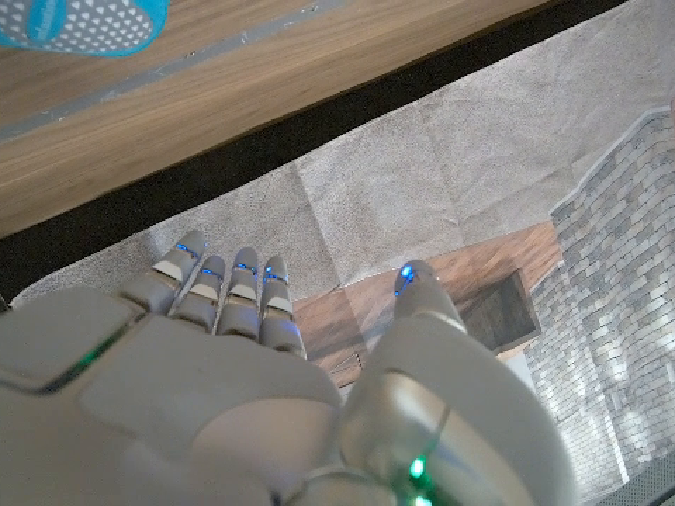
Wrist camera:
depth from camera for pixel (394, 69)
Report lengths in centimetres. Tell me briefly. The z-distance from the camera to pixel (394, 69) is 52.1 cm.
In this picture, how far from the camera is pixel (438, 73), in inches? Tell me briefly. Pixel (438, 73) has a depth from the camera of 21.3 in.
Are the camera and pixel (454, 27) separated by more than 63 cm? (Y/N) N
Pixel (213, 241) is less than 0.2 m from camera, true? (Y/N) N
